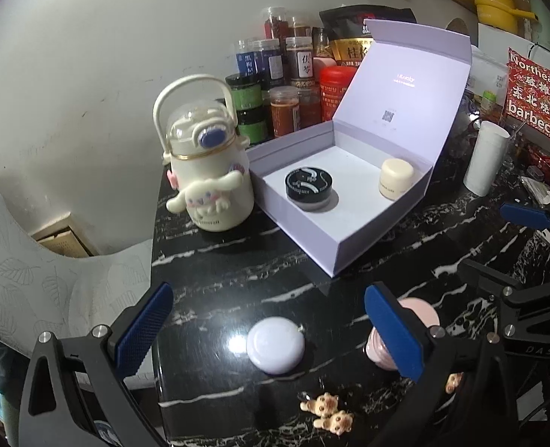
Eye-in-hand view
### Let me know the depth of point [203, 182].
23.4 centimeters

### which is deeper point [446, 110] or point [171, 352]
point [446, 110]

### Based on this photo, what's the distance between point [279, 119] and point [446, 110]?
32.5 centimeters

### Is distance camera to point [276, 184] smaller than 24 centimeters?
nope

### Between point [88, 239] and point [279, 119], which is at greater depth?
point [88, 239]

### Give the depth of point [225, 54] relative to the camera.
45.1 centimeters

### Length of the straight line joining point [276, 184] and point [171, 352]?
28.8 centimeters

